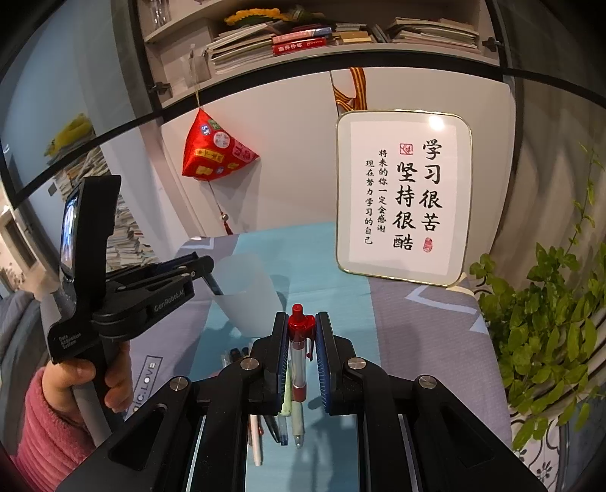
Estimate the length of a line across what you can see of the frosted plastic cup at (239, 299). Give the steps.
Real span ≈ 6.8 cm
Opposite edges: (221, 309), (272, 283)
Span in the image = √((272 − 221)² + (309 − 283)²) = 57 px
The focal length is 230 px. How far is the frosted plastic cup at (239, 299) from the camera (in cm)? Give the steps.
Depth = focal length × real span ÷ span in the image = 230 × 6.8 ÷ 57 = 27.4 cm
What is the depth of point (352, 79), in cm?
42.2
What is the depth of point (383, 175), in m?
0.289
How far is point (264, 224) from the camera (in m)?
0.745
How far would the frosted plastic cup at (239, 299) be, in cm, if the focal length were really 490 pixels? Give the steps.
Depth = focal length × real span ÷ span in the image = 490 × 6.8 ÷ 57 = 58.5 cm
